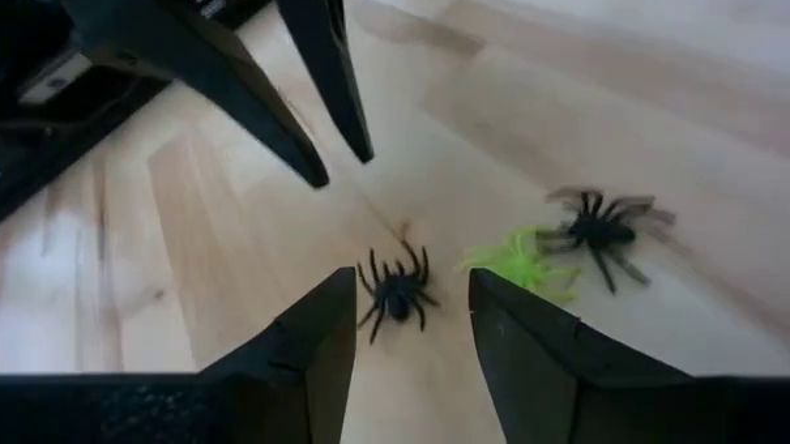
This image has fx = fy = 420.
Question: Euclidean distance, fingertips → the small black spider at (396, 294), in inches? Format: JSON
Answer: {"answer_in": 1.1}

